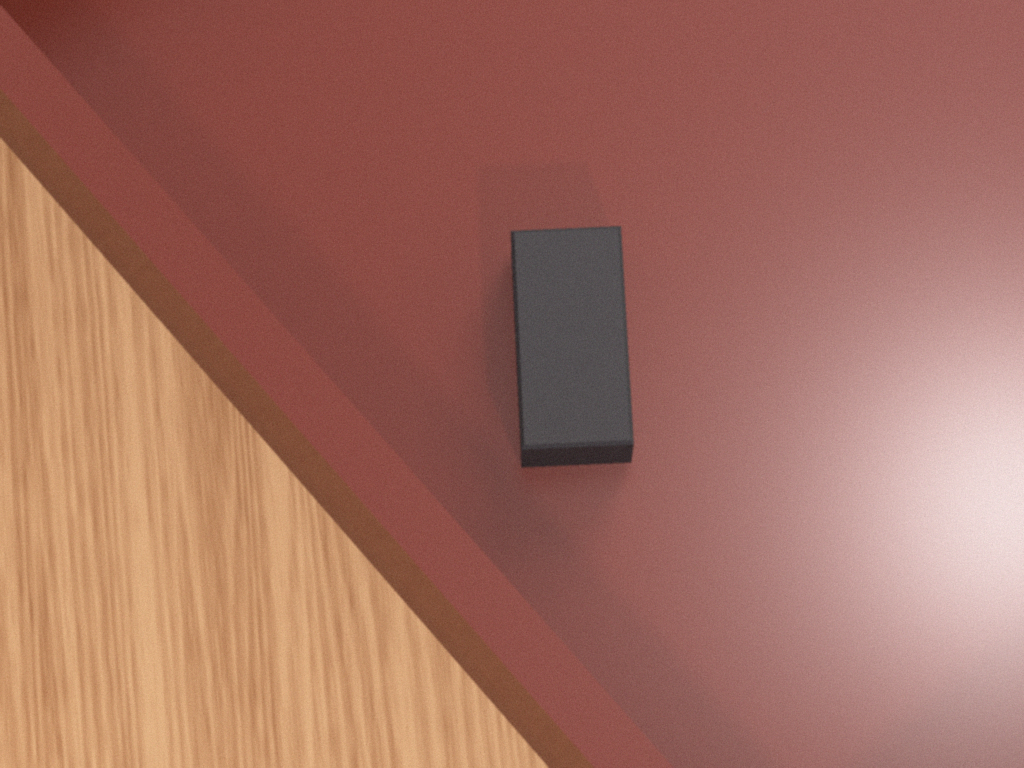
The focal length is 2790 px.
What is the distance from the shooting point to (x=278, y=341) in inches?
24.82

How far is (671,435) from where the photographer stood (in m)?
0.70

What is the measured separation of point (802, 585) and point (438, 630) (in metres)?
0.09

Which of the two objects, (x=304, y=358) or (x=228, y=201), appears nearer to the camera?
(x=304, y=358)

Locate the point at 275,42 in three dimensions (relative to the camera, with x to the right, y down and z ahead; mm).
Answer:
(-62, -89, 728)

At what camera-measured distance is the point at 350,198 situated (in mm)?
716

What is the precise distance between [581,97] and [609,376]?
0.275ft

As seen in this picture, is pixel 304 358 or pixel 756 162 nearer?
pixel 304 358

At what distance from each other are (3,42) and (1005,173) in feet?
0.84

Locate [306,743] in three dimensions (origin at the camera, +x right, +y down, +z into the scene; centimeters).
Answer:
(-5.0, 8.8, 68.1)

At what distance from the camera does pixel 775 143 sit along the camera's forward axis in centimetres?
72.0

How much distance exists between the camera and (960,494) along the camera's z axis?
2.276 ft

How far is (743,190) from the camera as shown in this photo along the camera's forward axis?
71.6cm

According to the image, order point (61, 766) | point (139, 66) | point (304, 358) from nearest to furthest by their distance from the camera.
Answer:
point (304, 358) → point (61, 766) → point (139, 66)

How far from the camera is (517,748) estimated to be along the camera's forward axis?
0.68 metres

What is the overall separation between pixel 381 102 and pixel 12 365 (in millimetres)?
116

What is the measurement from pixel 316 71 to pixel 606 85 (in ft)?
0.25

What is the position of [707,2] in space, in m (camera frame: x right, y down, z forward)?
(0.051, -0.100, 0.731)

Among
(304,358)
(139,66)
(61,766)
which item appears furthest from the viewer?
(139,66)

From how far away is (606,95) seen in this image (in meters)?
0.72

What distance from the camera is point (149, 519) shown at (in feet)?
2.29

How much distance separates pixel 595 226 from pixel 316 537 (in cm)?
10.7
